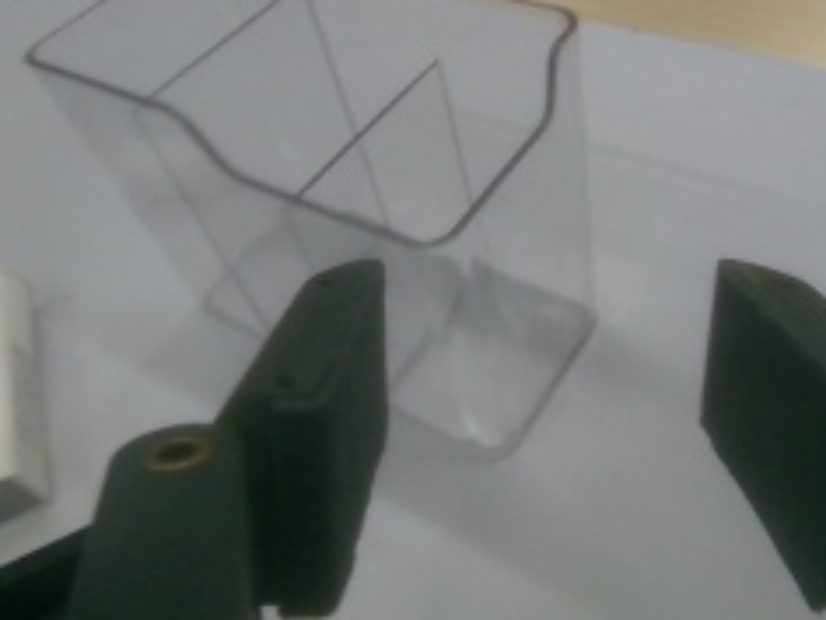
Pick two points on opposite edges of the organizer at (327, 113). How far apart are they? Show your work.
True size ≈ 15.1 cm
Opposite edges: (96, 4), (589, 269)
Apparent size = √((589 − 96)² + (269 − 4)²) = 560 px
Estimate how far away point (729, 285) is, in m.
0.092
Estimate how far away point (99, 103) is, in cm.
17.9
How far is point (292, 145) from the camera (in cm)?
23.9
